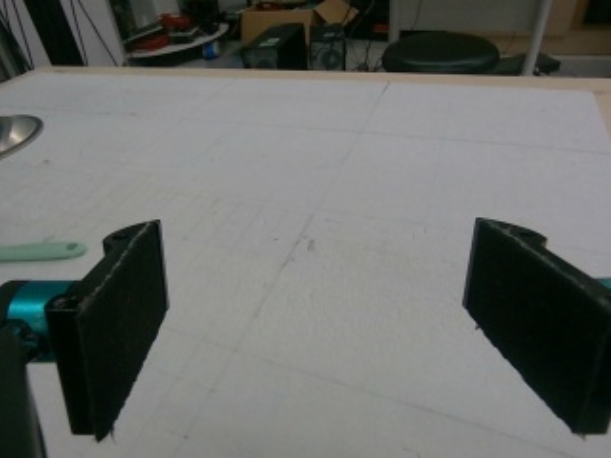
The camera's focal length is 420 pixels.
The spot at pixel (x=317, y=390) lies at roughly 194 mm from the camera.
Between the spot at pixel (x=252, y=277) and the spot at pixel (x=602, y=355), the one that comes first in depth is the spot at pixel (x=602, y=355).
As the crow flies, the spot at pixel (x=436, y=65) to the handle at (x=12, y=254) is 1115 mm.
Measured from the camera, the closer of the spot at pixel (x=363, y=319) and the handle at (x=12, y=254) is the spot at pixel (x=363, y=319).
